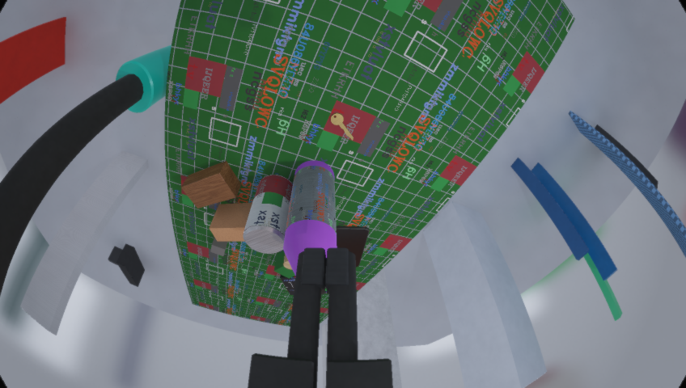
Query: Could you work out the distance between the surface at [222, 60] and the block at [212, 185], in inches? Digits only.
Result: 8.0
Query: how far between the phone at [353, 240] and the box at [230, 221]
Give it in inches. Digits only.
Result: 10.2
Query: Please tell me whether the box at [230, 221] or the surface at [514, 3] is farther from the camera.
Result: box at [230, 221]
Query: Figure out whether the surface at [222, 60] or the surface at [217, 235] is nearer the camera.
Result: surface at [222, 60]
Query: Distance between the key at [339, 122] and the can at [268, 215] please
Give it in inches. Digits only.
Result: 6.6
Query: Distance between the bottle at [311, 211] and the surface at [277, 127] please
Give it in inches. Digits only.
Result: 5.6
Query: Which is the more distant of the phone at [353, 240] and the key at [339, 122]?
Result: phone
